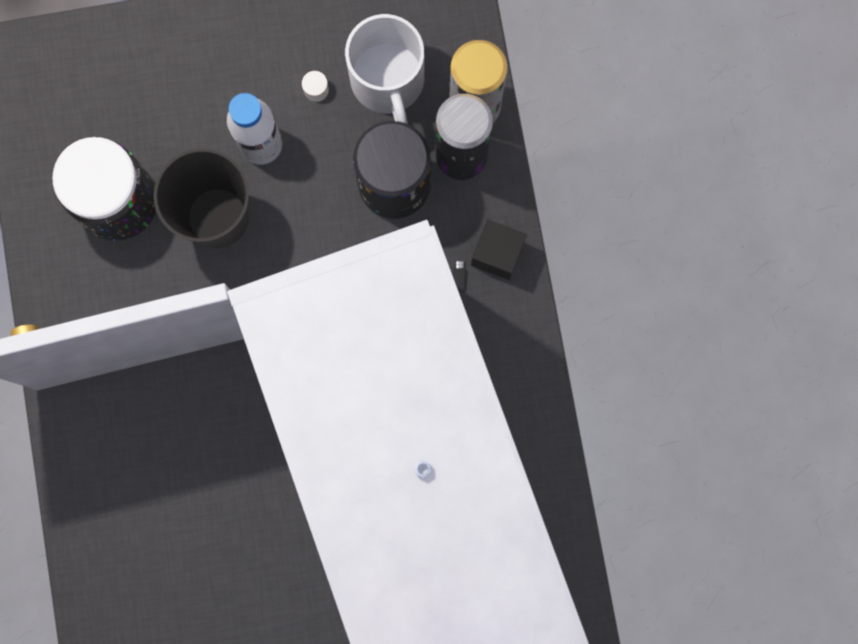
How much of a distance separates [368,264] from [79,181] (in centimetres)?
32.6

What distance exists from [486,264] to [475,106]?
0.163 meters

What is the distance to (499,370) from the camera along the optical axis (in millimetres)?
1403

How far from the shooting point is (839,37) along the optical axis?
7.838 feet

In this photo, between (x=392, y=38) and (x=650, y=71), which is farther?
(x=650, y=71)

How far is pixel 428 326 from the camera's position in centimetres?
116.8

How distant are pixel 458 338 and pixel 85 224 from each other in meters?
0.413

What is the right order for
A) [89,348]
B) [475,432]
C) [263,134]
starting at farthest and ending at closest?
[263,134] > [89,348] > [475,432]

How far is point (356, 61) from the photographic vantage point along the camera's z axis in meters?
1.440

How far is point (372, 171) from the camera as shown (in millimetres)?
1318

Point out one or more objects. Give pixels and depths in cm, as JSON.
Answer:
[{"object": "can", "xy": [392, 169], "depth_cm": 131.8}, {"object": "cube", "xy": [498, 249], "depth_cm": 137.6}]

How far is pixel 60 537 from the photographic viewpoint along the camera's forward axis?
1.381 metres

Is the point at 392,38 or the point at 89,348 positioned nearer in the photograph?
the point at 89,348

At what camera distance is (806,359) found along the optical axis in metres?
2.314

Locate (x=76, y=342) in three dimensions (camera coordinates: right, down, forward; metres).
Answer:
(-0.302, 0.017, 1.190)

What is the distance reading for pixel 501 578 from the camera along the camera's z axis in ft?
3.738

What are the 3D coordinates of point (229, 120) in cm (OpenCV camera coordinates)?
(-19.3, -19.4, 133.9)

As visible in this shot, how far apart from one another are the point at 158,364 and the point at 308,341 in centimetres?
29.5
